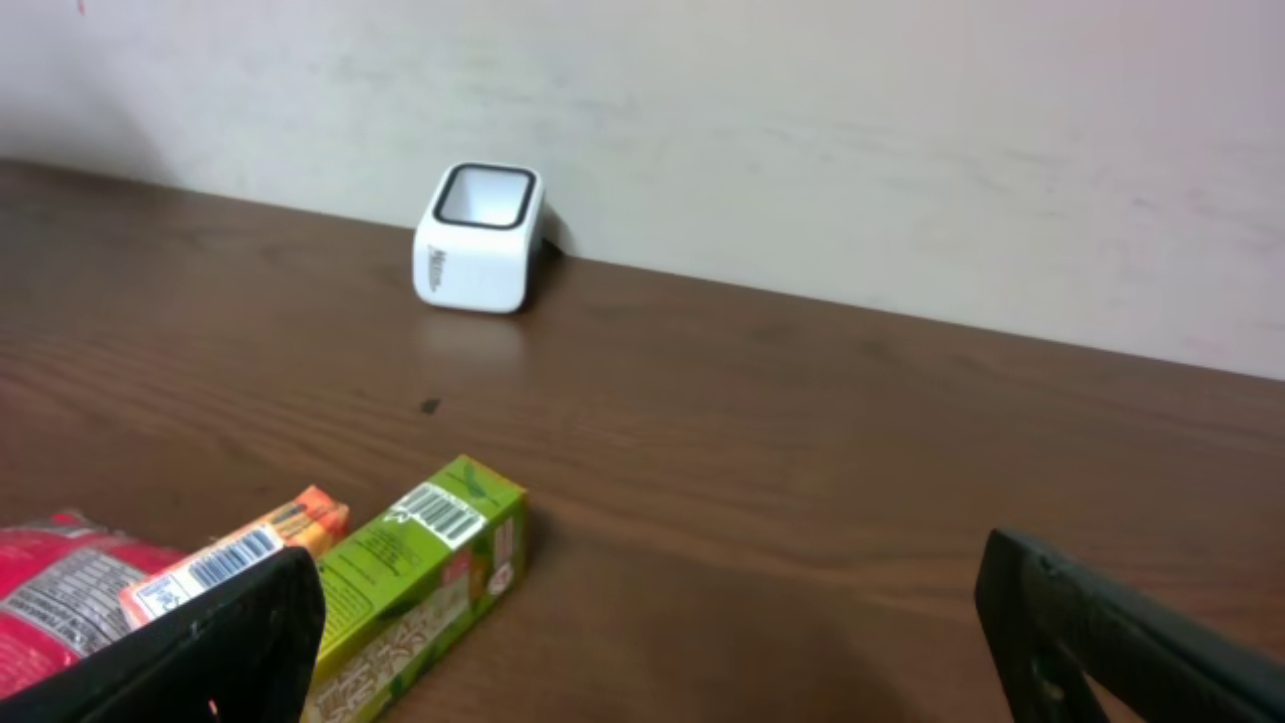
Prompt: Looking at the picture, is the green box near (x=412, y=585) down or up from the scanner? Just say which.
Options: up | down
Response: down

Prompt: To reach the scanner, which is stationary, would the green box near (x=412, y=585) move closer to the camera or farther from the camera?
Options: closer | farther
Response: farther

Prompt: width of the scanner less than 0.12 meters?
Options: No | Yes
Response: Yes

